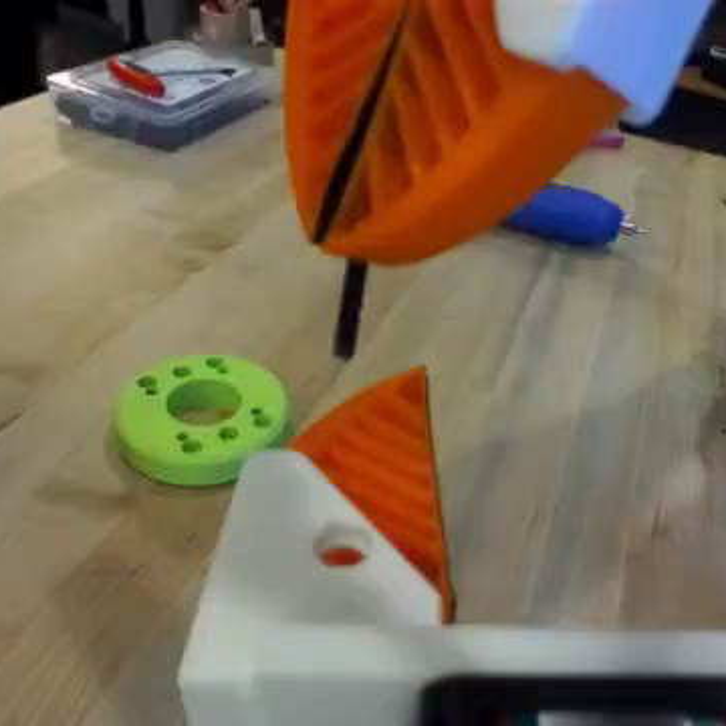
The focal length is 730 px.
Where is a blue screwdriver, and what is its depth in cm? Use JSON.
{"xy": [569, 214], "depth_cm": 61.2}
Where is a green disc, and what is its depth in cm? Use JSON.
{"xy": [202, 414], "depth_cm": 40.1}
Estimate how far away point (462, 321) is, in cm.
51.7
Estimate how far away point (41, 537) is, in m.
0.329
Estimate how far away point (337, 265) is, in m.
0.557
